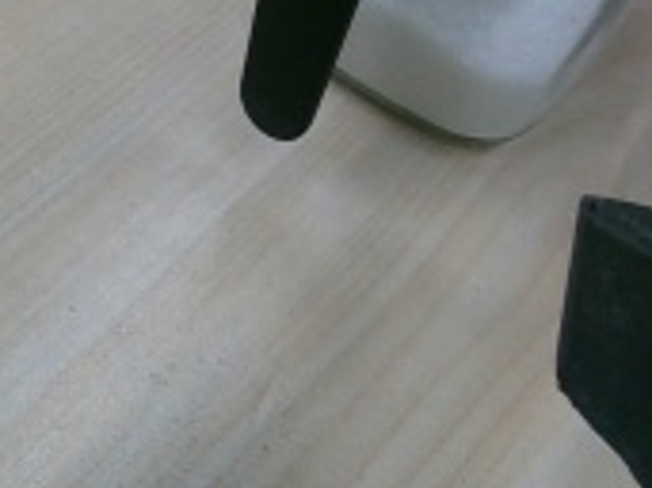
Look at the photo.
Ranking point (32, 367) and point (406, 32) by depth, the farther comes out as point (406, 32).
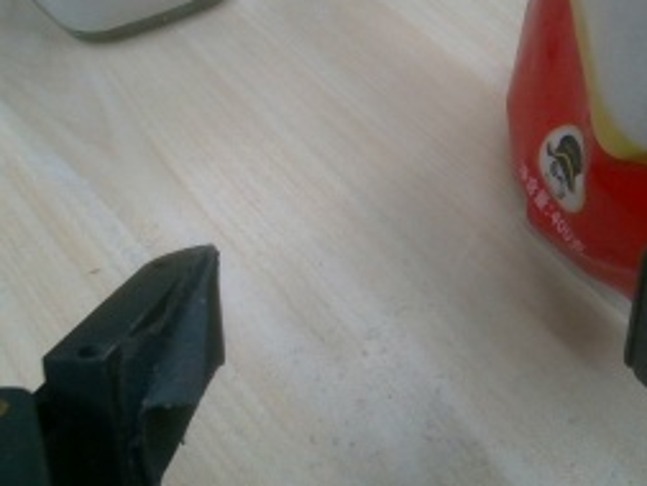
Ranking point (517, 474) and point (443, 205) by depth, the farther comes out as point (443, 205).
